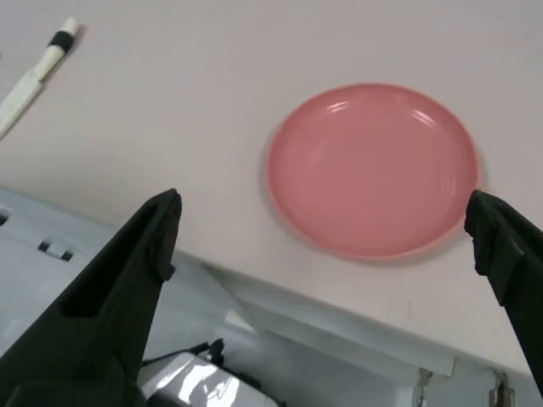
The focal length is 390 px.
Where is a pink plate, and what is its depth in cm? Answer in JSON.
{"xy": [373, 165], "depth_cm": 33.4}
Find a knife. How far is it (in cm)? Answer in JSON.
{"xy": [26, 89], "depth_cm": 41.7}
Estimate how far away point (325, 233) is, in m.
0.305
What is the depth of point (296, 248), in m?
0.305
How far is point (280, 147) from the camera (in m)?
0.332
